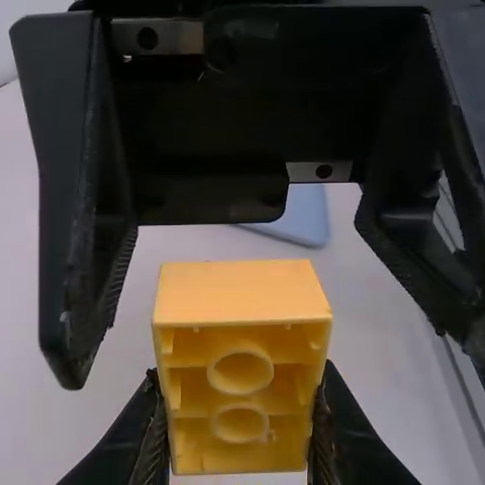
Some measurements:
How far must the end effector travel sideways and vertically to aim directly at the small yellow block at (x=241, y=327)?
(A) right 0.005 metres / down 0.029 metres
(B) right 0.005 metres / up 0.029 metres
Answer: B
